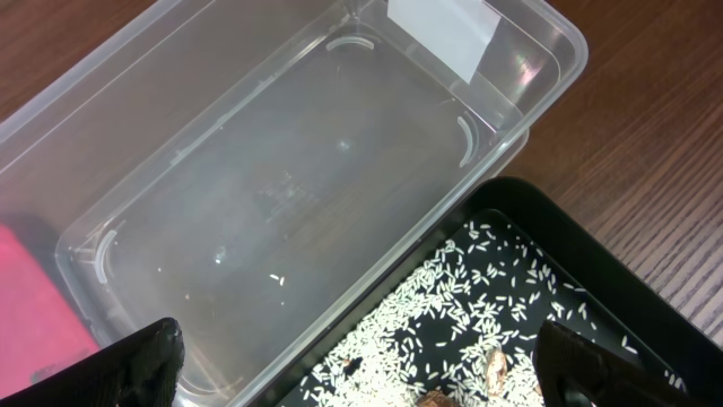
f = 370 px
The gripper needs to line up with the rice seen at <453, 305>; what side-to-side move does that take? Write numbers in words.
Six centimetres right.
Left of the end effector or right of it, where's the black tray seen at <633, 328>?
Right.
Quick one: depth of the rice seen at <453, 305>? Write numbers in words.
Twenty-four centimetres.
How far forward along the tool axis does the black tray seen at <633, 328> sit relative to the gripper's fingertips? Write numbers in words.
Ten centimetres.
